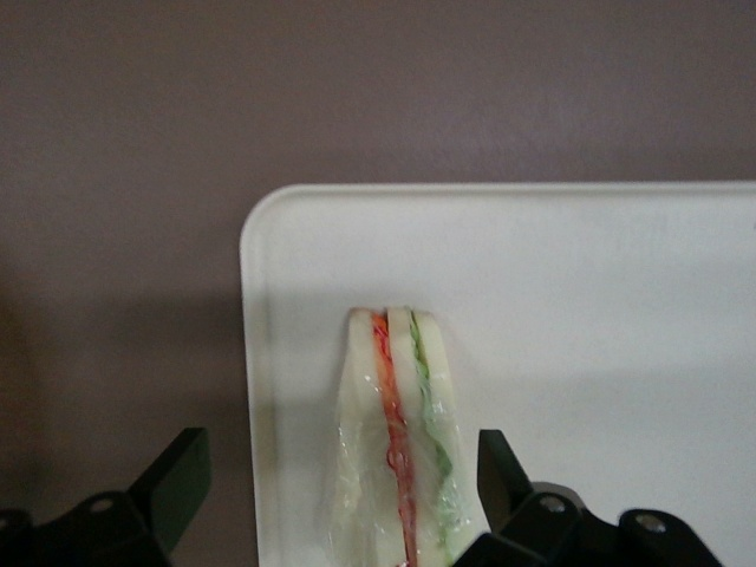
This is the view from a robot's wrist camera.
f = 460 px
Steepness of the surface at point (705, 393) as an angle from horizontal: 0°
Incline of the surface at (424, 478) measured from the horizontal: 29°
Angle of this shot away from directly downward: 8°
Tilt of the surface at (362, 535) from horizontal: 47°
